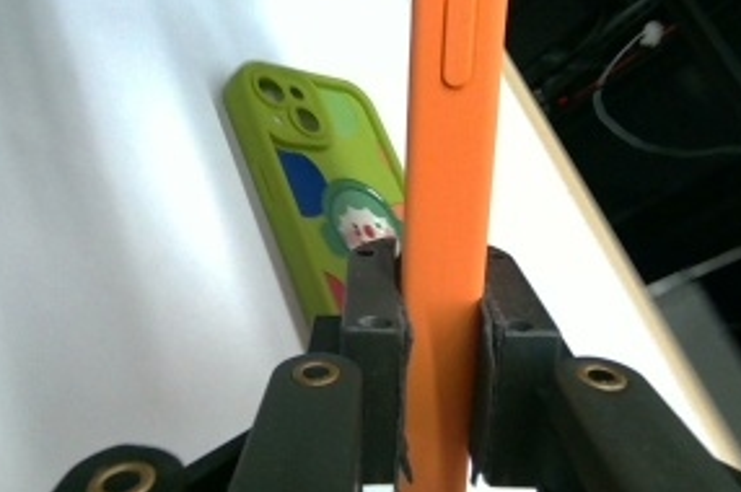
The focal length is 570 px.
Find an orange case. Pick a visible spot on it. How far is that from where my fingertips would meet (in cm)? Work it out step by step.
Where the fingertips would meet: at (414, 276), depth ≈ 11.2 cm
Orange case: at (444, 192), depth ≈ 6.8 cm
Forward = object depth − fingertip depth = 6.8 − 11.2 = -4.4 cm
Right of the fingertips ≈ 0.0 cm
Down from the fingertips ≈ -1.3 cm
Straight-line distance = √(forward² + right² + down²) = √((-4.4)² + 0.0² + (-1.3)²) = 4.6 cm
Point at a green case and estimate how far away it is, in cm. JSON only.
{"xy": [322, 177], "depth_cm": 21.8}
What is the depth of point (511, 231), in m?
0.324
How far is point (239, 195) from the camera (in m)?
0.201
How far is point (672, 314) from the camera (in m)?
1.585
